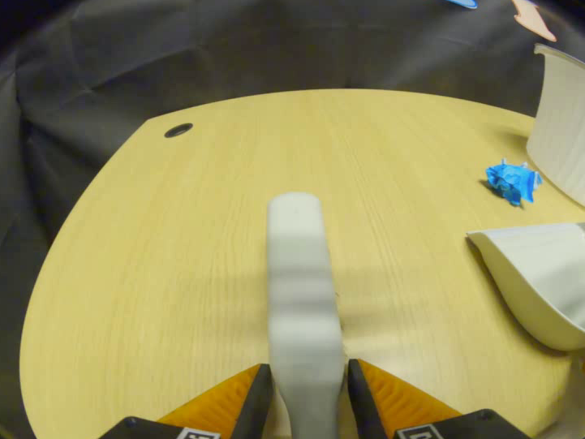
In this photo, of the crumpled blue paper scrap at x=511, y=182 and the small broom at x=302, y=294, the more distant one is the crumpled blue paper scrap.
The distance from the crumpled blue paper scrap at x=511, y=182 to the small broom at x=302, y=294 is 12.0 inches.
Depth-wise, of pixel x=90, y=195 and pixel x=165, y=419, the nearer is pixel x=165, y=419.
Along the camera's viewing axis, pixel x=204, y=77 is 19.6 inches out.
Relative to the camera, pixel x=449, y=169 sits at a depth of 11.7 inches.
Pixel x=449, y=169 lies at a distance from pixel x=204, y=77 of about 21.5 inches.
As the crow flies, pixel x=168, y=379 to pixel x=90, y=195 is 14.3 inches.
